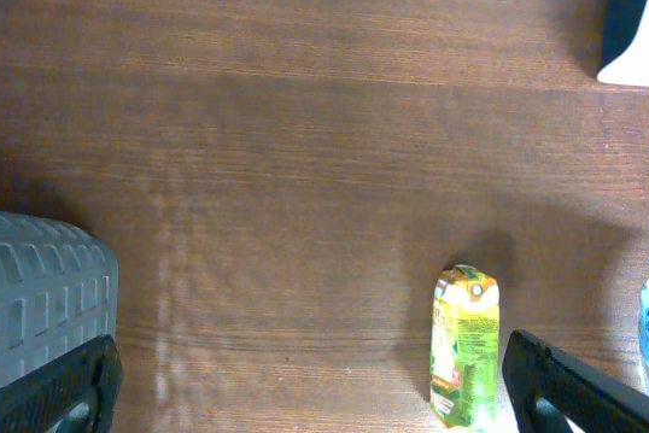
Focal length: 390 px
**Question:** Operator check: the yellow packet near (465, 331) left or right of TCP? Tell me briefly.
**Answer:** For the yellow packet near (465, 331), it's right.

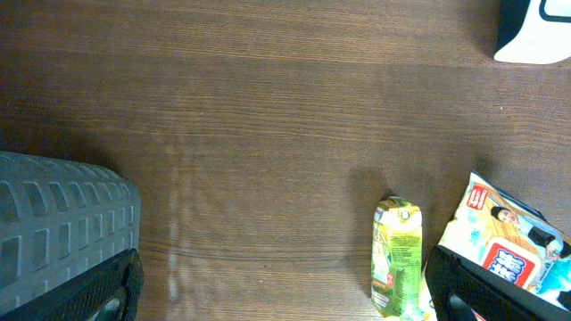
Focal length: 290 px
**Question:** Operator check: the white barcode scanner near (533, 31) left or right of TCP? Tell me briefly.
**Answer:** For the white barcode scanner near (533, 31), it's right.

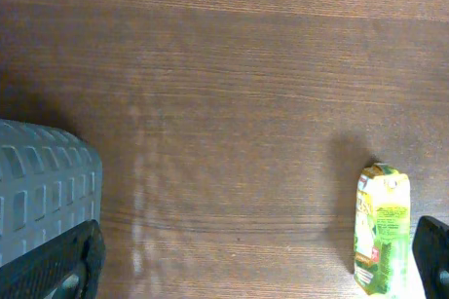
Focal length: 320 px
**Question:** Operator check: the yellow packet near (382, 206) left or right of TCP? Tell me briefly.
**Answer:** For the yellow packet near (382, 206), it's right.

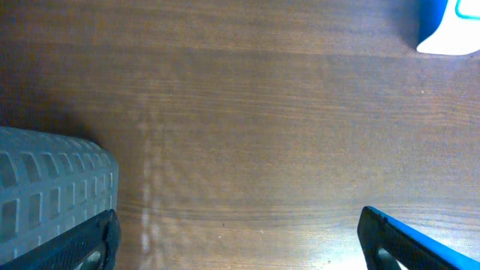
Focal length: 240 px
**Question:** Operator check: the white barcode scanner near (448, 31) left or right of TCP? Tell me briefly.
**Answer:** For the white barcode scanner near (448, 31), it's right.

